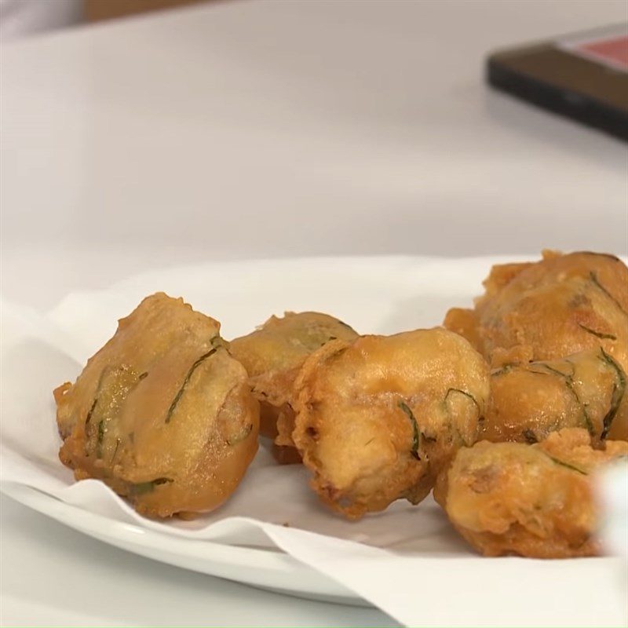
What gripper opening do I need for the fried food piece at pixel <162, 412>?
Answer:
Around 53 mm
